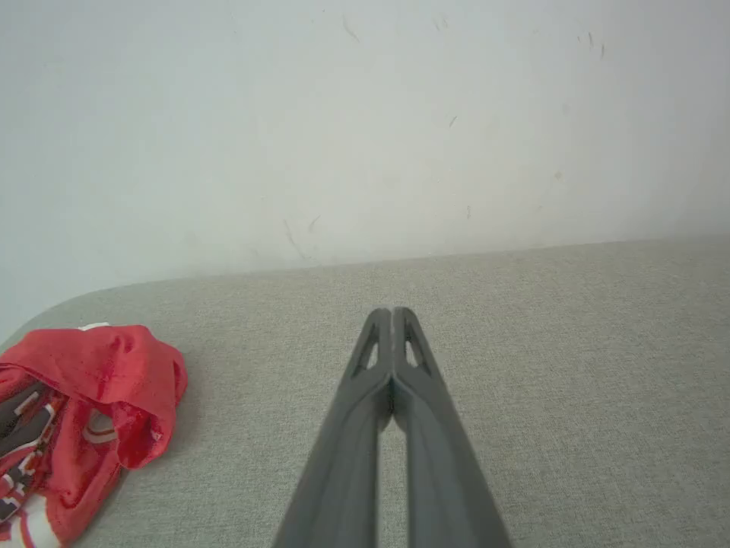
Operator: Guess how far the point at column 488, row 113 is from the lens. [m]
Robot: 0.457 m
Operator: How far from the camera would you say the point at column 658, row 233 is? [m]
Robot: 0.547 m
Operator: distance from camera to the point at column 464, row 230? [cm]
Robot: 55.5 cm
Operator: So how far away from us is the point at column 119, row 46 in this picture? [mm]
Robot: 433 mm
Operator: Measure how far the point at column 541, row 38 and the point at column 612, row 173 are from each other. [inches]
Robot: 8.6 in
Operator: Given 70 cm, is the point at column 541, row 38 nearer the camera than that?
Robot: Yes
